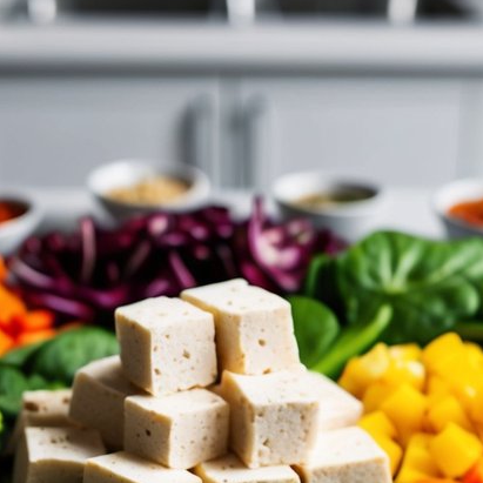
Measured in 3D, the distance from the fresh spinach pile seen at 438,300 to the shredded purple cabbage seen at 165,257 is 17.6 centimetres.
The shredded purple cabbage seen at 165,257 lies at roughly 109.4 centimetres from the camera.
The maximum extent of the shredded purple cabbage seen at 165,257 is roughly 18.0 centimetres.
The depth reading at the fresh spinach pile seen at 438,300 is 99.2 centimetres.
